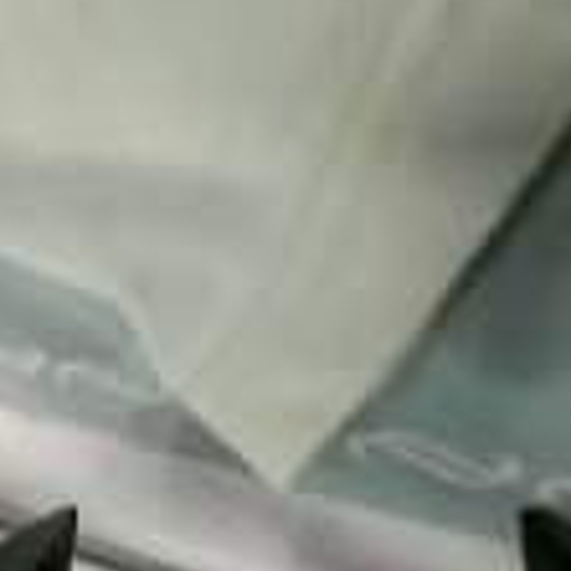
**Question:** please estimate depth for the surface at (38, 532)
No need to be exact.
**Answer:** roughly 18 centimetres

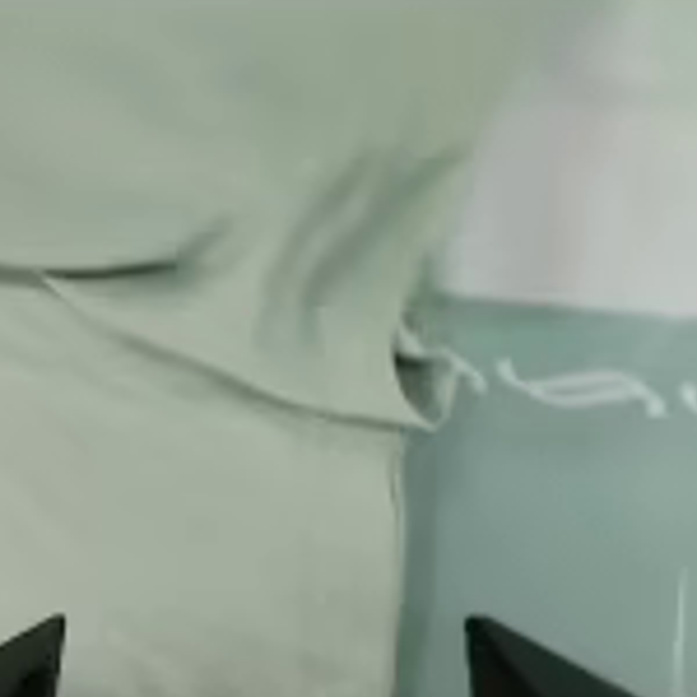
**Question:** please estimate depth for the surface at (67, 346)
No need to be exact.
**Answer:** roughly 28 centimetres

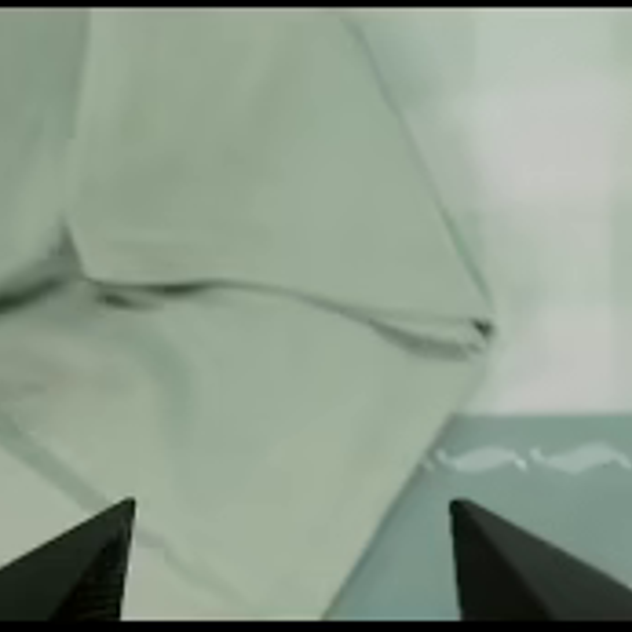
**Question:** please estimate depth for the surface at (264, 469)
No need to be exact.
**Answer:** roughly 37 centimetres

